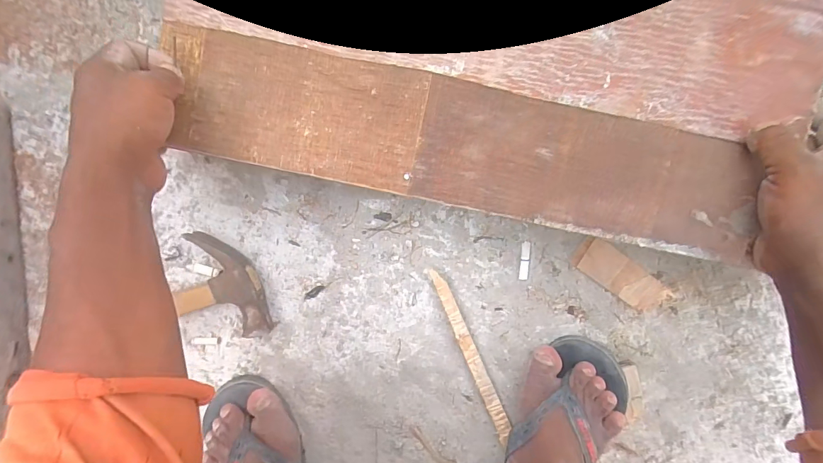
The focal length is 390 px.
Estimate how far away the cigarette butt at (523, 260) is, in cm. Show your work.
Edge pixels: (527, 241), (522, 280)
True span ≈ 4.3 cm
Span in the image = √((527 - 522)² + (280 - 241)²) = 39 px
Depth = focal length × true span / span in the image = 390 × 4.3 / 39 = 43.0 cm
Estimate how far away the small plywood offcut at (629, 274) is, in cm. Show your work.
Edge pixels: (580, 245), (660, 305)
True span ≈ 10.7 cm
Span in the image = √((660 - 580)² + (305 - 245)²) = 100 px
Depth = focal length × true span / span in the image = 390 × 10.7 / 100 = 41.7 cm
